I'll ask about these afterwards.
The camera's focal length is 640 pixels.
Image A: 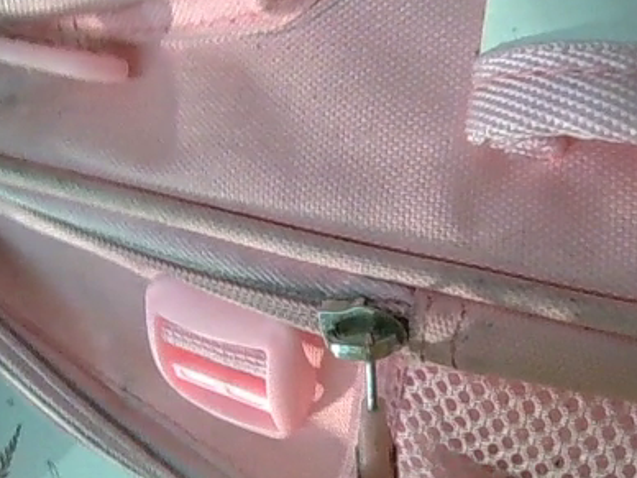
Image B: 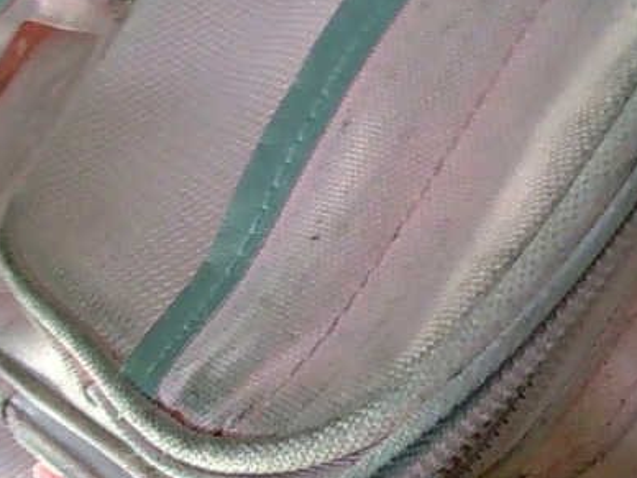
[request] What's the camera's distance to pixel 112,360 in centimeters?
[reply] 9.9
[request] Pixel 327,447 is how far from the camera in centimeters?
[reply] 6.9
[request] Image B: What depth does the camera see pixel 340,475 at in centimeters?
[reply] 6.9
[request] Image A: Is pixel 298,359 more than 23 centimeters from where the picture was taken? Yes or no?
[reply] no
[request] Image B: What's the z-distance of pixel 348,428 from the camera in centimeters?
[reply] 6.9
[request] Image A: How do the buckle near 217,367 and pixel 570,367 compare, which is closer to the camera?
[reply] pixel 570,367
